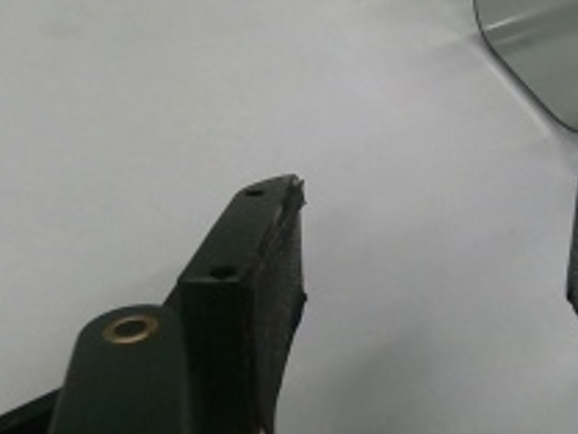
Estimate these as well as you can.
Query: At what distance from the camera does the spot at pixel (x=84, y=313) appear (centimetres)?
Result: 14.1 cm
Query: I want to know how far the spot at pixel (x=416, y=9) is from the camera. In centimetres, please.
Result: 19.0 cm
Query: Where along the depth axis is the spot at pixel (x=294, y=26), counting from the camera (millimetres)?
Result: 188 mm
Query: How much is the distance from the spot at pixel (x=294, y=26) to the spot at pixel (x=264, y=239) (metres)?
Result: 0.124 m
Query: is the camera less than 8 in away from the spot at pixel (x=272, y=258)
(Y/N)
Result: Y
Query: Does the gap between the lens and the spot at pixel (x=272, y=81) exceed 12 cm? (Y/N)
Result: Y
